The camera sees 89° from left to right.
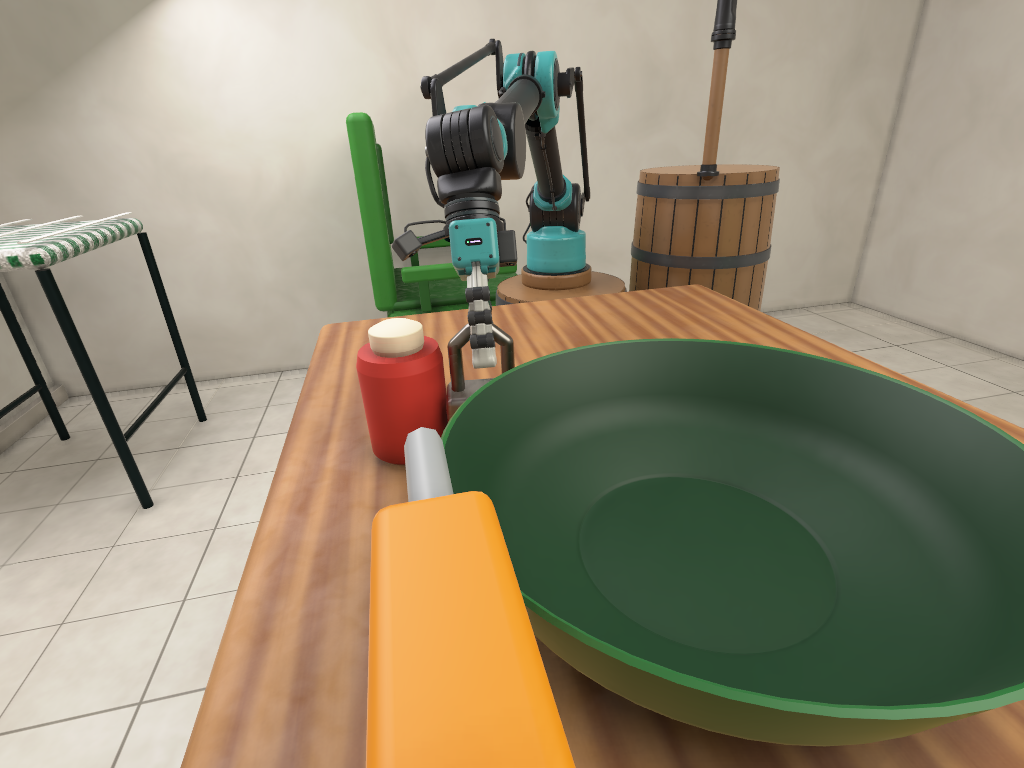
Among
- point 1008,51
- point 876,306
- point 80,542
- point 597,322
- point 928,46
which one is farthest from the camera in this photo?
point 876,306

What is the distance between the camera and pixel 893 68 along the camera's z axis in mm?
2941

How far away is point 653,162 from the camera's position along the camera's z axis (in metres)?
2.856

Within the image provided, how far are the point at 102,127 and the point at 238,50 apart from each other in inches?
26.76

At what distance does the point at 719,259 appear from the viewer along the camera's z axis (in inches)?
52.67

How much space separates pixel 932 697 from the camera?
292 mm

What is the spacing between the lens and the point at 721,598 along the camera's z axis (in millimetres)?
409

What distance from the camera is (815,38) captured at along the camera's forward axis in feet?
9.112

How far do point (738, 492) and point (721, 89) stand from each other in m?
1.047

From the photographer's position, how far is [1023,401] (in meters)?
2.237

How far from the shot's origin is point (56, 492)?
1930mm

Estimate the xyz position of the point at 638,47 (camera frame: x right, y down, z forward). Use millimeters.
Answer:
(634, -1685, 2602)

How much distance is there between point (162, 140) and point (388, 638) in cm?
287.8

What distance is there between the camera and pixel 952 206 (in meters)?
2.824

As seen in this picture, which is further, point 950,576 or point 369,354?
point 369,354

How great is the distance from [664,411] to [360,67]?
2.468m

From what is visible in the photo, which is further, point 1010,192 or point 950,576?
point 1010,192

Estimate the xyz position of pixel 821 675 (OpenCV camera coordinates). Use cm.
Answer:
(19.8, 18.6, 33.2)

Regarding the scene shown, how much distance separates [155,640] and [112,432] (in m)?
0.718

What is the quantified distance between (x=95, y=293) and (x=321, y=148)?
4.270ft

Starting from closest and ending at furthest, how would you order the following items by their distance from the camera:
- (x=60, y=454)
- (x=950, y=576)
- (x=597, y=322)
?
(x=950, y=576) → (x=597, y=322) → (x=60, y=454)

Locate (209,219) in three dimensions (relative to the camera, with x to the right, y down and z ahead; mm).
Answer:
(-1451, -789, 2492)

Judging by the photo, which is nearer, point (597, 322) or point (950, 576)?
point (950, 576)
